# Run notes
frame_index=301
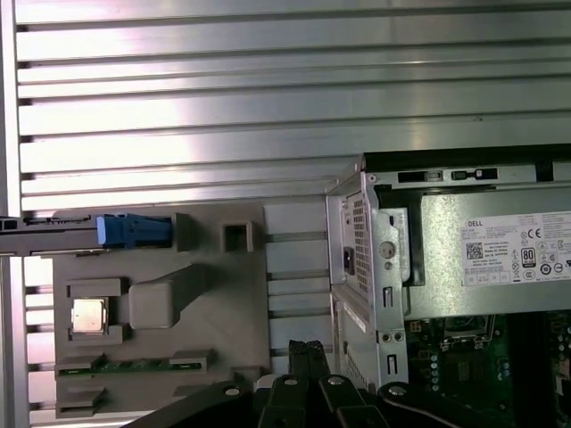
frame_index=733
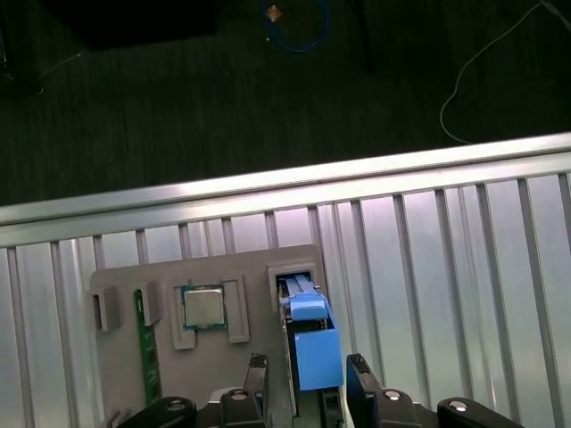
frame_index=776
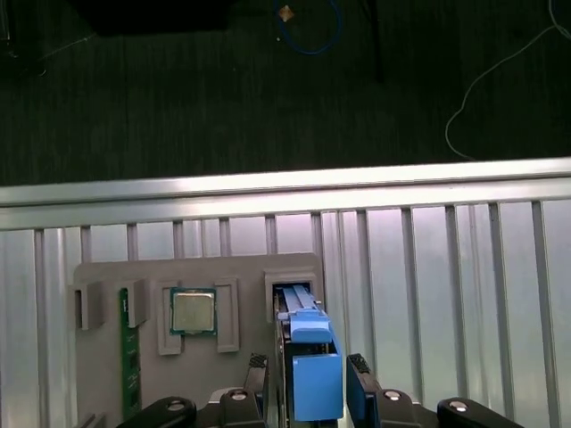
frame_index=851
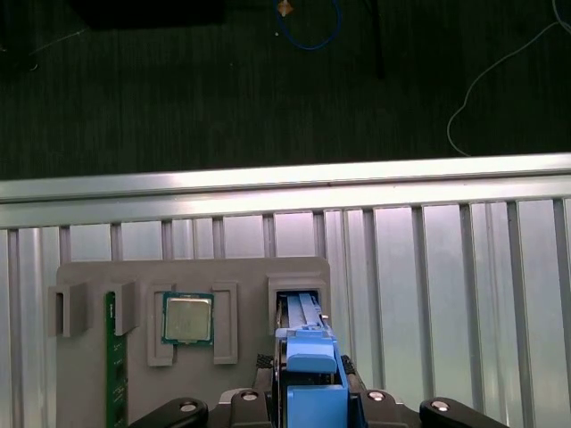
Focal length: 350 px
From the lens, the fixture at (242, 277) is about 10.5 in away.
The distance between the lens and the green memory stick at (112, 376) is 9.6 in.
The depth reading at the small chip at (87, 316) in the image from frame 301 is 13.6 in.
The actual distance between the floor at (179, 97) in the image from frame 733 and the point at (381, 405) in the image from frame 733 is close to 46.0 in.
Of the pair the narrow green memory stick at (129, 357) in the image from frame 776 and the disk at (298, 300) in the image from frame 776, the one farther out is the narrow green memory stick.
